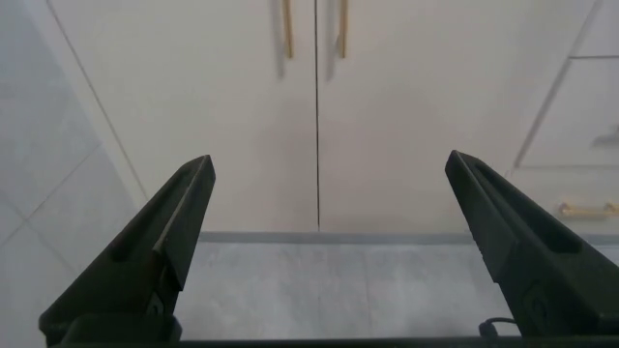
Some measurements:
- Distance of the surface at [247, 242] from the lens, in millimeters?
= 880
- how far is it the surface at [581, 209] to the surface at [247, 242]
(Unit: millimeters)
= 819
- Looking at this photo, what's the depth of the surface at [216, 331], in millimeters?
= 713
